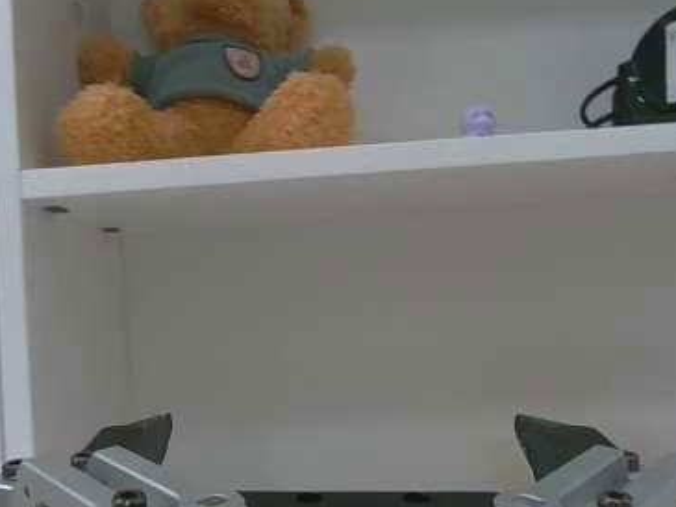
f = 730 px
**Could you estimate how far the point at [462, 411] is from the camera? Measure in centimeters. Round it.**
Approx. 68 centimeters

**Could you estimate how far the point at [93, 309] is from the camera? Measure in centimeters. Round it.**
Approx. 58 centimeters

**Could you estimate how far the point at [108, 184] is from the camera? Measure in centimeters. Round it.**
Approx. 44 centimeters

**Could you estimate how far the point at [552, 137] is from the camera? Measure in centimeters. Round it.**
Approx. 46 centimeters

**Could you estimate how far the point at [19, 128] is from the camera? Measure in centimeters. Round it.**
Approx. 45 centimeters

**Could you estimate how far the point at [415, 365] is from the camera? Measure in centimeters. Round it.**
Approx. 68 centimeters

